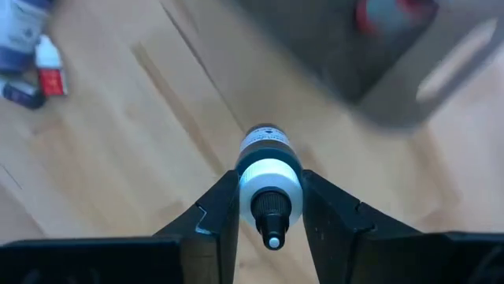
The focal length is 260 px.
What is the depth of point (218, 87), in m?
0.231
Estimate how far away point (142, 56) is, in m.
0.226
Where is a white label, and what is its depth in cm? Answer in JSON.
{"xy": [24, 18], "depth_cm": 19.2}
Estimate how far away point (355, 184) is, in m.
0.249
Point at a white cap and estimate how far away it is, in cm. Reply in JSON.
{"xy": [48, 58], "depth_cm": 21.5}
